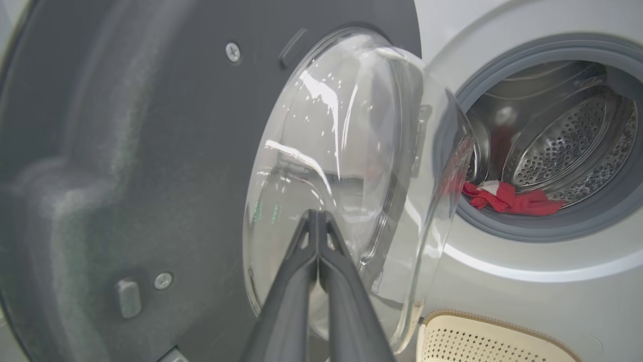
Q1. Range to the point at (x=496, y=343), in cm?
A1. Looks like 44.6 centimetres.

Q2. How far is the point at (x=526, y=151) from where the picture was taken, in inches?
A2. About 24.5 inches from the camera.

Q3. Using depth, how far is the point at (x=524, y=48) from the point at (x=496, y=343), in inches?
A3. 19.9 inches

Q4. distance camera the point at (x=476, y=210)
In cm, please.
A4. It's roughly 44.0 centimetres from the lens.

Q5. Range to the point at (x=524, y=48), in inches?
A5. Approximately 12.6 inches.

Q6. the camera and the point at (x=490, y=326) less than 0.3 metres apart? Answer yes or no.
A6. No.

